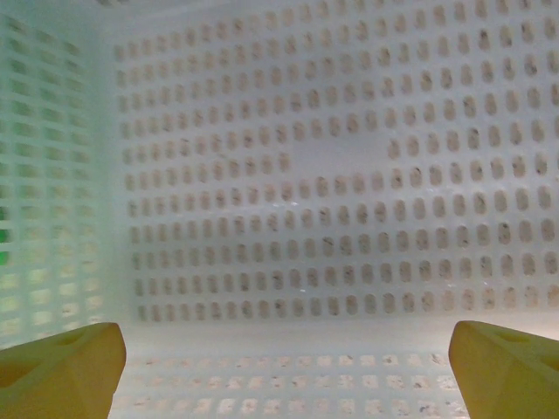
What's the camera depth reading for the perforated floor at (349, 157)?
17.8 centimetres
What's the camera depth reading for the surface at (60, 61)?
17.8 centimetres
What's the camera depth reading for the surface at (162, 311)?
20.6 centimetres
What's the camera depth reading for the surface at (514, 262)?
16.9 centimetres
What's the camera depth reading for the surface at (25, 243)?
16.0 centimetres
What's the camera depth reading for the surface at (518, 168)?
16.3 centimetres
